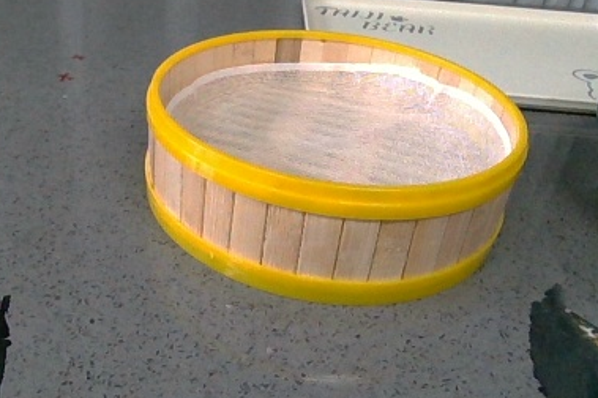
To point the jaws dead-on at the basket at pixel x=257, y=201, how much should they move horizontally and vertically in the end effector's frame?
Right 1.6 centimeters, down 8.2 centimeters.

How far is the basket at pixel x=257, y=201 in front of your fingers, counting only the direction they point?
17.5 centimeters.

